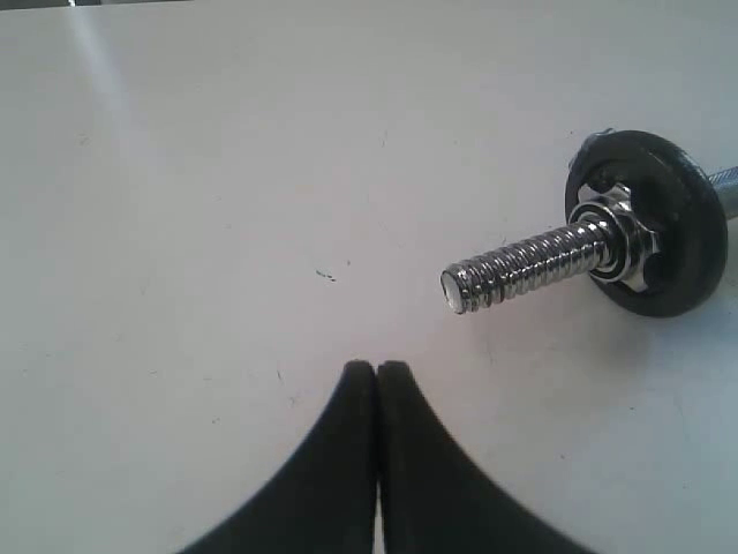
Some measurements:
Q: How much larger is the depth of point (x=107, y=196) than that of point (x=406, y=358)?
A: 112 mm
Q: Quick one: depth of point (x=53, y=313)?
A: 318 mm
Q: Can you tell me which is farther away, the chrome nut at (x=611, y=231) or point (x=200, y=149)?
A: point (x=200, y=149)
Q: Which is closer: point (x=385, y=334), point (x=616, y=57)?
A: point (x=385, y=334)
Q: Please determine how far apart the chrome nut at (x=611, y=231) and point (x=406, y=358) are.
A: 115 mm
